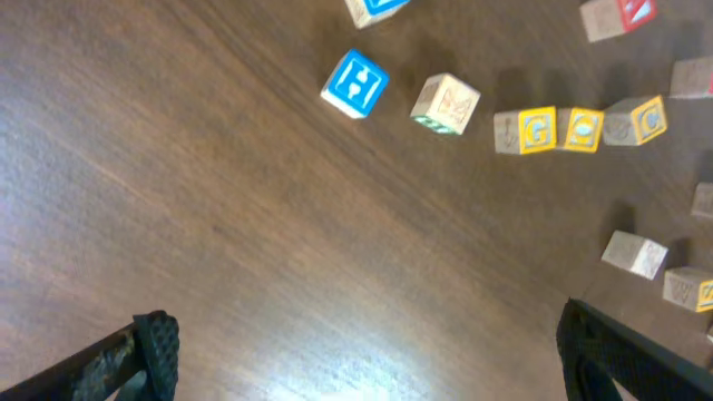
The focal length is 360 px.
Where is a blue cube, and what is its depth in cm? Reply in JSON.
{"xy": [354, 82], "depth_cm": 22.2}
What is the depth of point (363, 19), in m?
0.228
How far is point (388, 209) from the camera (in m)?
0.275
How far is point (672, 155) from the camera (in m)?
0.335
